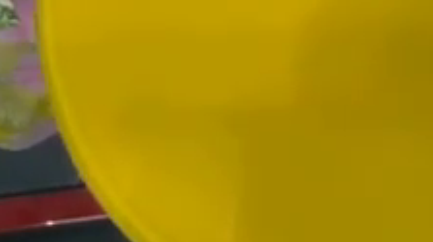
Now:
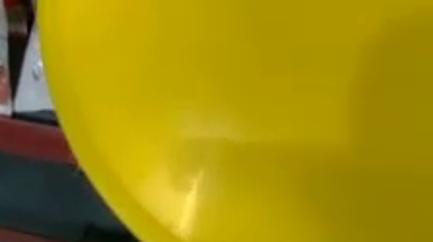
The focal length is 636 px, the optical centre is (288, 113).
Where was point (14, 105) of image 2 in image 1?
out of view
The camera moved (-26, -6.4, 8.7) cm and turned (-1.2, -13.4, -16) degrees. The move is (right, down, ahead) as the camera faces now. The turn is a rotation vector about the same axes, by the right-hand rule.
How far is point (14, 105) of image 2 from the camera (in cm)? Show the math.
Same point in image 1: out of view, so can't triangulate
Depth ≈ 66.1 cm
